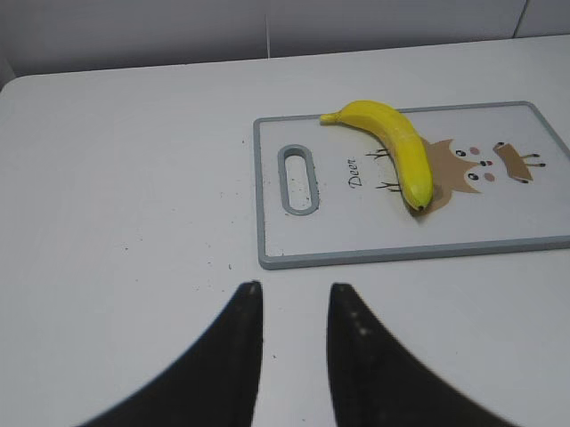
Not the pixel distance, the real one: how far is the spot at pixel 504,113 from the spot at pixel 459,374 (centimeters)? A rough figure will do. Just about 35 cm.
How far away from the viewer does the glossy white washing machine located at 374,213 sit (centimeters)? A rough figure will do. I don't see any glossy white washing machine in this image.
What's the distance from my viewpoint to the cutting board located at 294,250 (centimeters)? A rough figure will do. It's about 42 cm away.
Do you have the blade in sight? no
